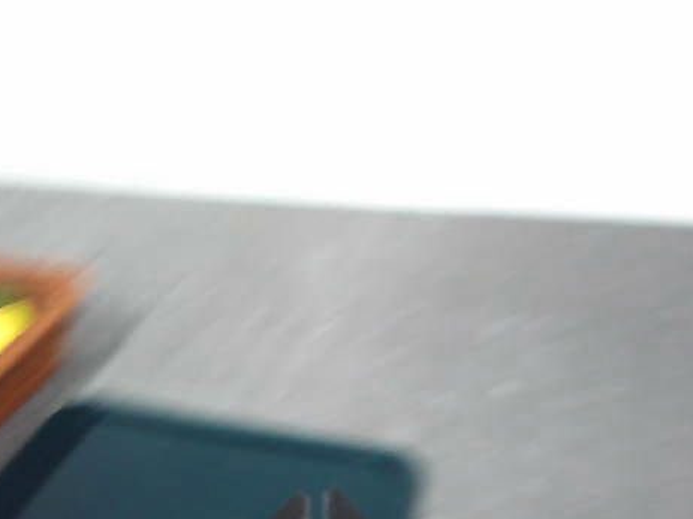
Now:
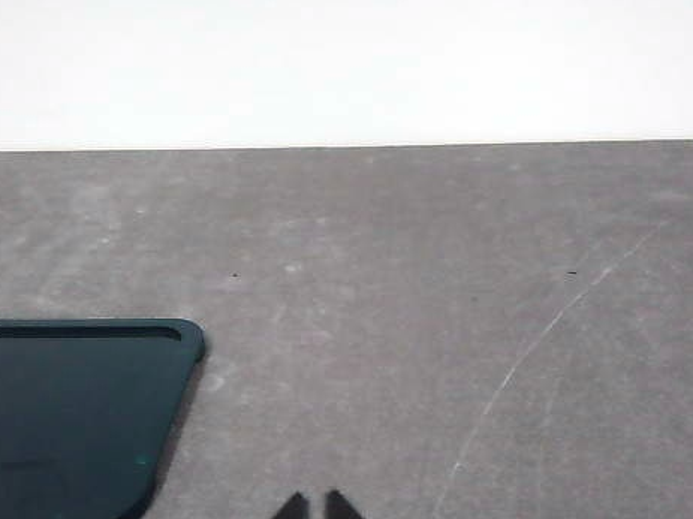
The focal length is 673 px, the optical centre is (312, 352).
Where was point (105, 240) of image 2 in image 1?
[328, 326]
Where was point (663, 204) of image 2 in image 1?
out of view
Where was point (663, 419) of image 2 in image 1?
out of view
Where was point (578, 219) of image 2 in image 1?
out of view
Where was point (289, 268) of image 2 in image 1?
[499, 389]
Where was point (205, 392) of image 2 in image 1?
out of view
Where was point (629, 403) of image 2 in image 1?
out of view
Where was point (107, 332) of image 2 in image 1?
[333, 450]
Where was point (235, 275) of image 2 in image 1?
[447, 391]
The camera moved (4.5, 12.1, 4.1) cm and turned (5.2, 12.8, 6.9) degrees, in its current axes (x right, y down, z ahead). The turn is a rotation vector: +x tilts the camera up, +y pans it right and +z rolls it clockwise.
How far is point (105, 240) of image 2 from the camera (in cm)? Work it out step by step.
Match in image 1: (328, 326)
Lens distortion: small
With the camera's turn undone = (328, 326) rotated by (-5.2, -12.8, -6.9) degrees = (176, 395)
Shift in y = 395 - 240 = 155 px
Pixels from centre = 395 - 352 = 43 px
Depth = (focal length * move down - pixels from centre * move ahead) / shift = (673 * 12.1 - 43 * 4.1) / 155 = (8143.3 - 176.3) / 155 = 7967 / 155 = 51.4 cm
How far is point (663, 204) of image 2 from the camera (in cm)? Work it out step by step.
Match in image 1: out of view, so can't triangulate
Depth ~ 54.0 cm
